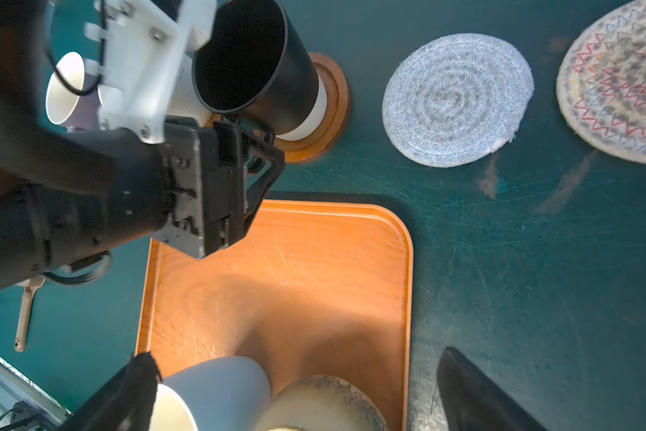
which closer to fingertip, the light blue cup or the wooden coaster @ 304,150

light blue cup

